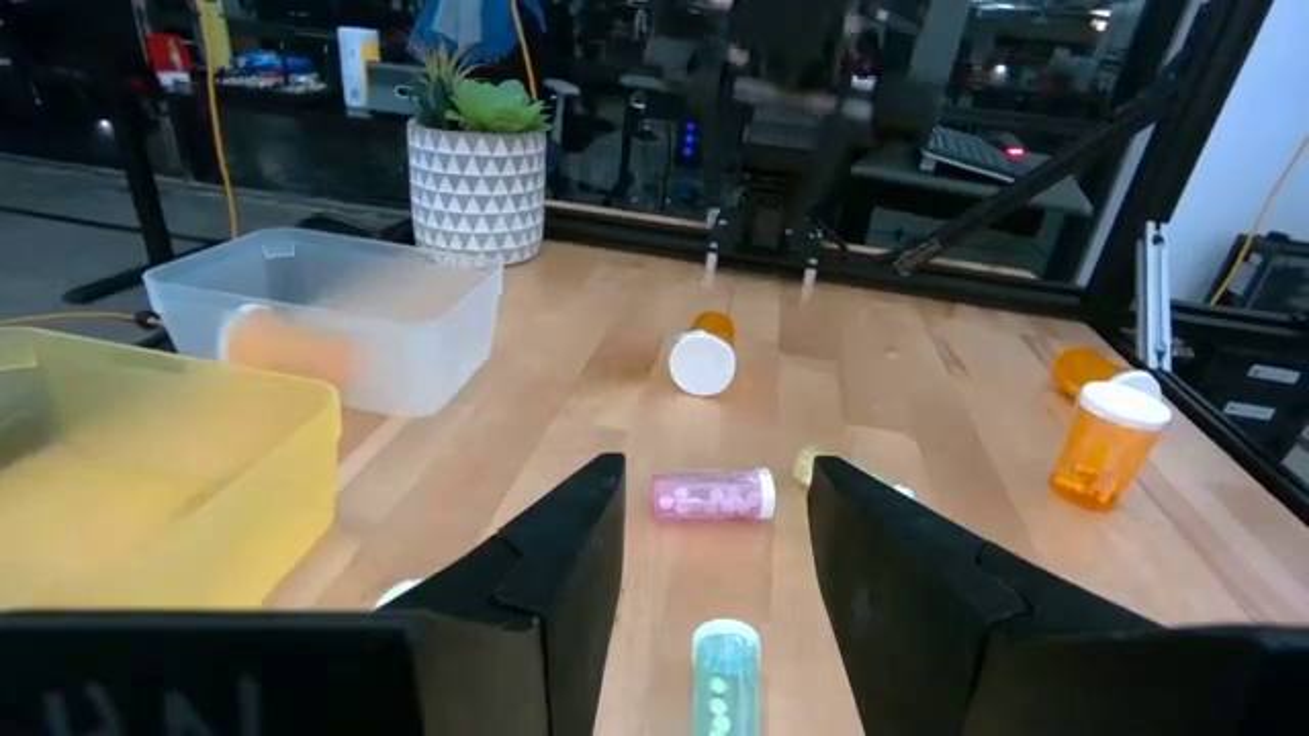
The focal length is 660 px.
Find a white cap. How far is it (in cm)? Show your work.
Pixel: (702, 358)
Endpoints: (672, 349), (730, 379)
Size in pixels = √((730 − 672)² + (379 − 349)²) = 65 px
Real size ≈ 4.5 cm
Distance from the camera = focal length × real size / size in pixels = 660 × 4.5 / 65 = 45.7 cm
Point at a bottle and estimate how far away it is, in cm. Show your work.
Pixel: (720, 493)
Endpoints: (651, 497), (774, 493)
Size in pixels = √((774 − 651)² + (497 − 493)²) = 123 px
Real size ≈ 6.3 cm
Distance from the camera = focal length × real size / size in pixels = 660 × 6.3 / 123 = 33.8 cm
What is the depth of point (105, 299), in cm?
219.4
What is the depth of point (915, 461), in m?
0.42
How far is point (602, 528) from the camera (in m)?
0.08
